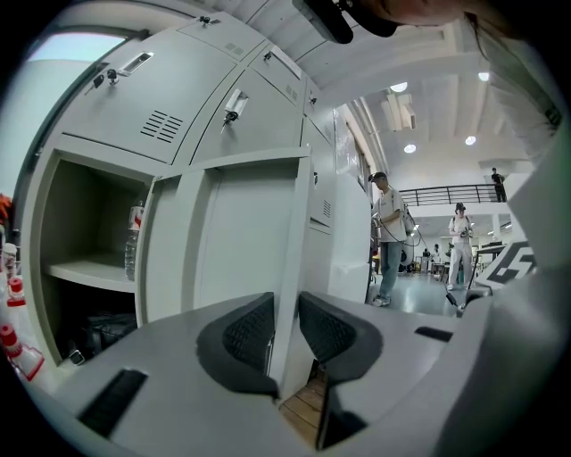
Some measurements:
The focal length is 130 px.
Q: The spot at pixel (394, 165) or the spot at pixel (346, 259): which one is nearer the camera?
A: the spot at pixel (346, 259)
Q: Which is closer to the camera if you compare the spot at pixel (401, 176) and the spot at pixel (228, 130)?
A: the spot at pixel (228, 130)
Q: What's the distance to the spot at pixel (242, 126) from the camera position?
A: 11.0 in
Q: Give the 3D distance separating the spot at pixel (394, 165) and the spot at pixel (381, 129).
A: 55.2 in
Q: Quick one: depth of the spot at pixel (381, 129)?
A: 138.3 in
